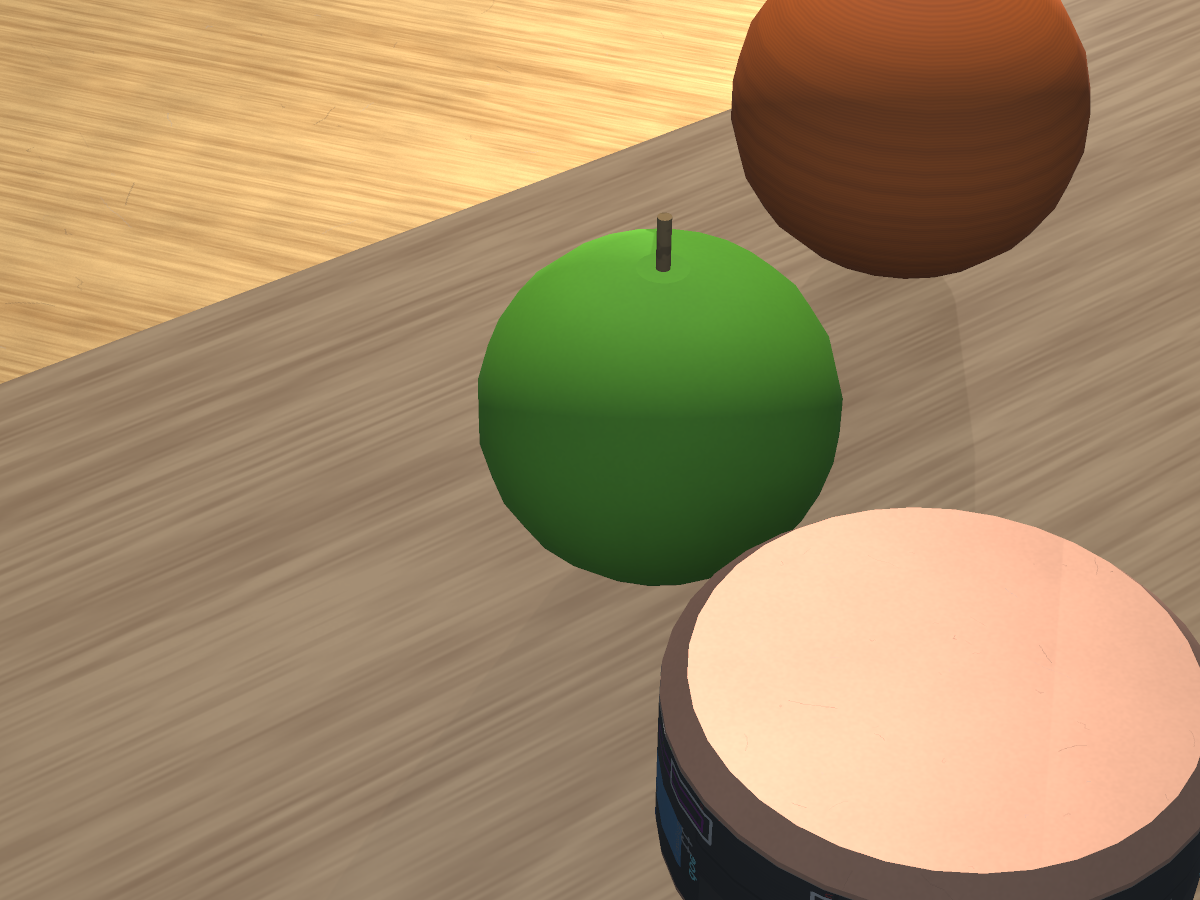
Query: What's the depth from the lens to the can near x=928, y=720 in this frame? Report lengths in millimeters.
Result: 331 mm.
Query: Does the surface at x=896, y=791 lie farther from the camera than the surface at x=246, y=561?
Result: No.
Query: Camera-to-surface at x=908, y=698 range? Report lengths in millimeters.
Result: 334 mm.
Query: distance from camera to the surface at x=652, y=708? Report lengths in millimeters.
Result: 381 mm.
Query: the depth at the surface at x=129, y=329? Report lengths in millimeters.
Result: 1045 mm.
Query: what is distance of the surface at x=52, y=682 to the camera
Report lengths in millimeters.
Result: 385 mm.
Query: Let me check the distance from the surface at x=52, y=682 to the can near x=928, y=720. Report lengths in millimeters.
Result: 151 mm.
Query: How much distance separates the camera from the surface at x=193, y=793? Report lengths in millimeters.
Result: 366 mm.
